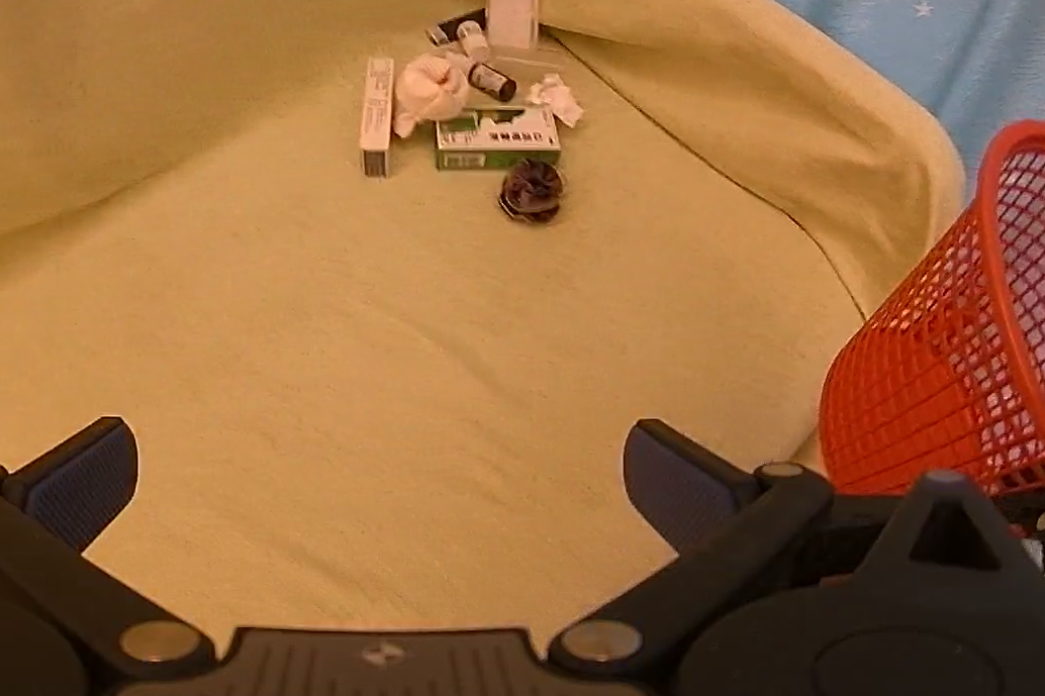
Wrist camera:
(1) What is the maximum extent of the green box?
Options: 24 mm | 50 mm | 223 mm | 106 mm
Solution: 106 mm
(2) i need the depth for the green box
Options: 394 mm | 657 mm
Solution: 657 mm
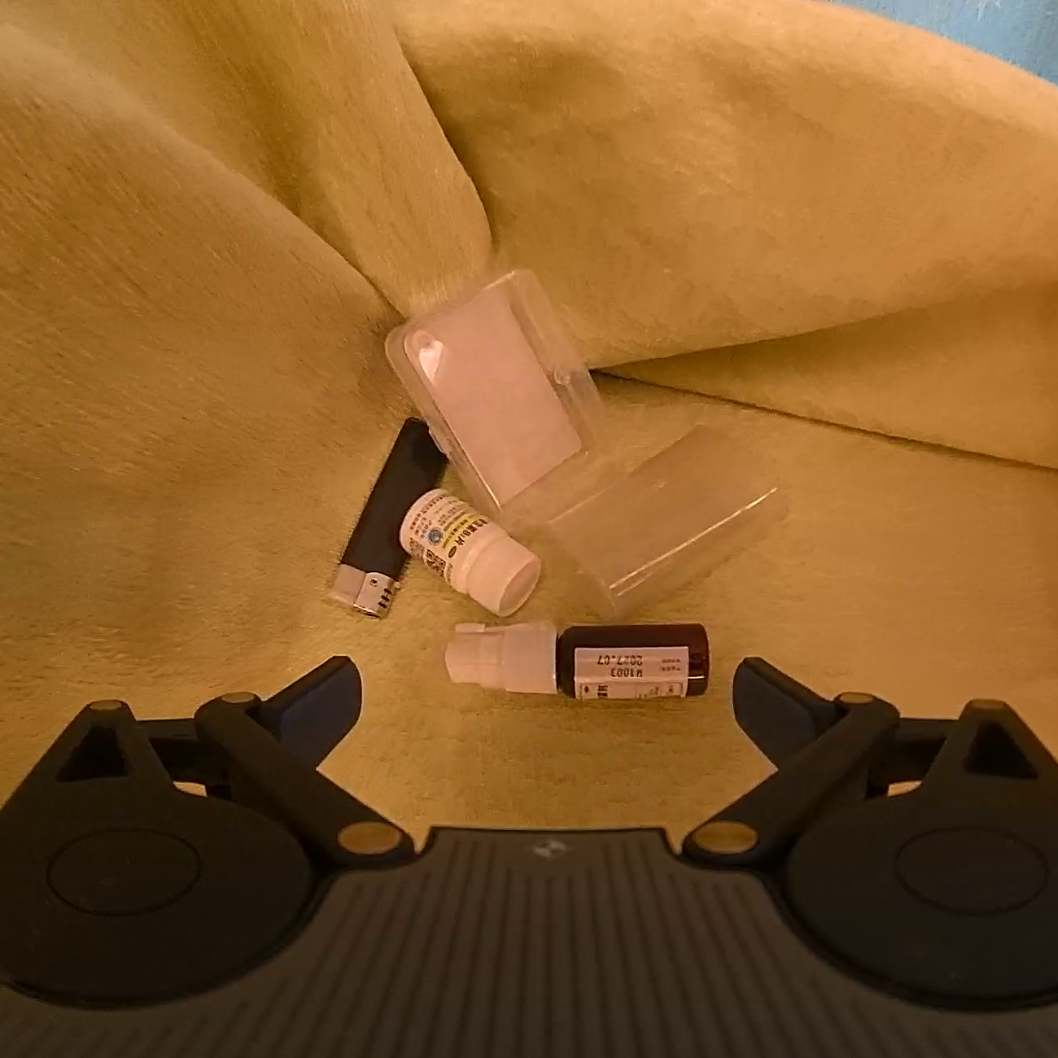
(3) What is the maximum extent of the dark bottle seen at (534, 659)?
Options: 87 mm | 10 mm | 42 mm | 20 mm
Solution: 87 mm
(4) i need the depth for the dark bottle seen at (534, 659)
Options: 423 mm | 2030 mm | 927 mm | 193 mm
Solution: 193 mm
